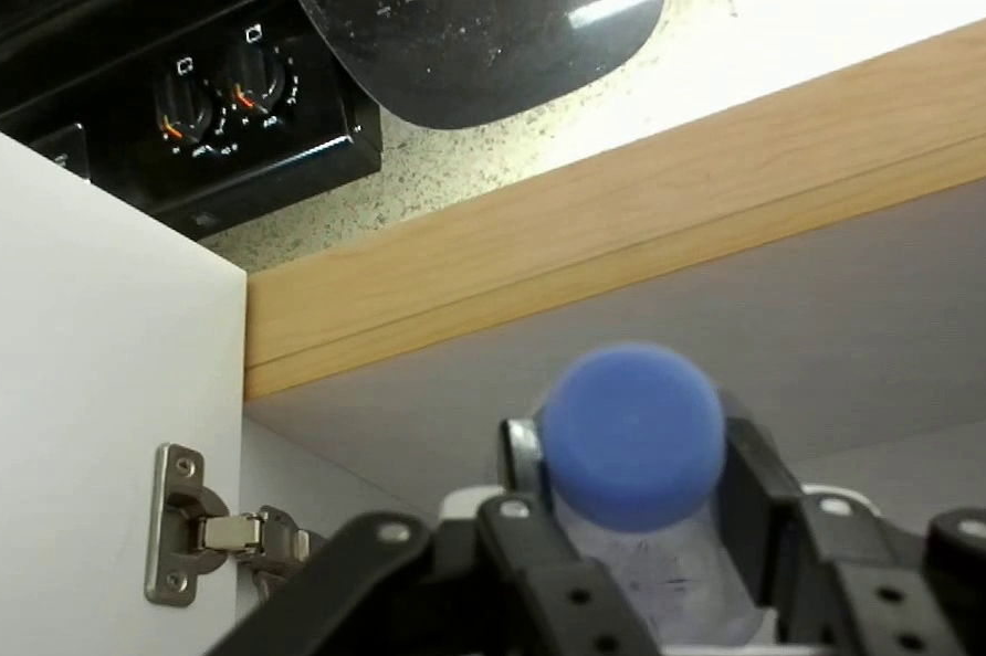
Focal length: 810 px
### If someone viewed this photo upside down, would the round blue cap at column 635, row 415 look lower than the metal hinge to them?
yes

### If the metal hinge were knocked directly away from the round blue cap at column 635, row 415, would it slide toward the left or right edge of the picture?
left

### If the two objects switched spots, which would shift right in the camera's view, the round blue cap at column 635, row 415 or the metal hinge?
the metal hinge

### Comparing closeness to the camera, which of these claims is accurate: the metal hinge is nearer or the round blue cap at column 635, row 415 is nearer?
the round blue cap is nearer

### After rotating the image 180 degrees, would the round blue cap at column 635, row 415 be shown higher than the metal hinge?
no

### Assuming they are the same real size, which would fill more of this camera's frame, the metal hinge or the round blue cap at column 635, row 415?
the round blue cap

